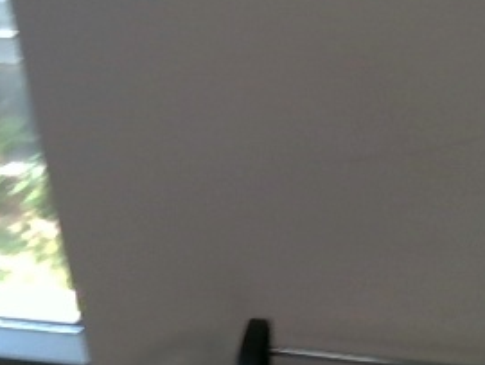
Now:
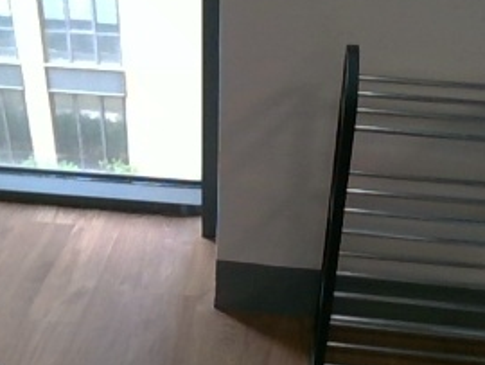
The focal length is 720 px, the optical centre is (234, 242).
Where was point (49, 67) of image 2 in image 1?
hidden
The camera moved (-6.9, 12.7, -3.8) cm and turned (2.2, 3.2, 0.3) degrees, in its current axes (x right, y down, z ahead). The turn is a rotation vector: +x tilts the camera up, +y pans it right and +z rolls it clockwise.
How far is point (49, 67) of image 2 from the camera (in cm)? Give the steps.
Match in image 1: hidden, so can't triangulate
Depth ~ 148.9 cm
